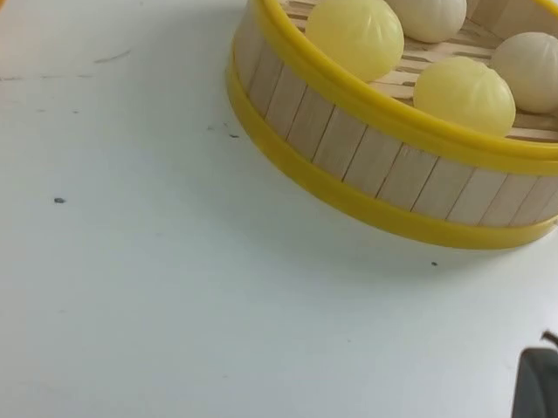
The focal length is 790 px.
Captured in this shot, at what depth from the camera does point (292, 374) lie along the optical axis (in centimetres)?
30.5

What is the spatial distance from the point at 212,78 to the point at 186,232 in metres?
0.128

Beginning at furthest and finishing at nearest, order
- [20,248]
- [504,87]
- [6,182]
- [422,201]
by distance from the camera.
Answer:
[504,87] → [422,201] → [6,182] → [20,248]

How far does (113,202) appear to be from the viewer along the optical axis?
346 millimetres

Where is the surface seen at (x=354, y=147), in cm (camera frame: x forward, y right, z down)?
(37.0, 3.5, -2.9)

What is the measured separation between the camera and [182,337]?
0.303 m

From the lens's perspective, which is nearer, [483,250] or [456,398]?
[456,398]

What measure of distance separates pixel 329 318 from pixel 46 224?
123 mm

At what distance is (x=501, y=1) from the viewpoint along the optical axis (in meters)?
0.511

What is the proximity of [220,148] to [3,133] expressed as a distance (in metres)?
0.101

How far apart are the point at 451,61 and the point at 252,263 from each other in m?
0.165

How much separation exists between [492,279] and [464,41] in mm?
190

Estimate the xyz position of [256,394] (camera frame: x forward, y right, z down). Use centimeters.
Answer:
(29.3, -0.8, 6.9)

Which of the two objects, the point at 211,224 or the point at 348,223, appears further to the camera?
the point at 348,223

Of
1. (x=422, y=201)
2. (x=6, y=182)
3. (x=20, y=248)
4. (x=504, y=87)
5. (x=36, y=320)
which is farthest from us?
(x=504, y=87)

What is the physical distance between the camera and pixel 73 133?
1.220ft

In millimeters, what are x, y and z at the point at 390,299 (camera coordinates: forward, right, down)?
(353, 50, 41)

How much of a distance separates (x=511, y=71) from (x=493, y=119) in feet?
0.210

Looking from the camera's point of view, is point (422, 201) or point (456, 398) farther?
point (422, 201)

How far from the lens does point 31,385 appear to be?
270 mm

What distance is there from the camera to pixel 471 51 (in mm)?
501

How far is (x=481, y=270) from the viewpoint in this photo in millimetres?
388

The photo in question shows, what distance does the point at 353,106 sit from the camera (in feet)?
1.171
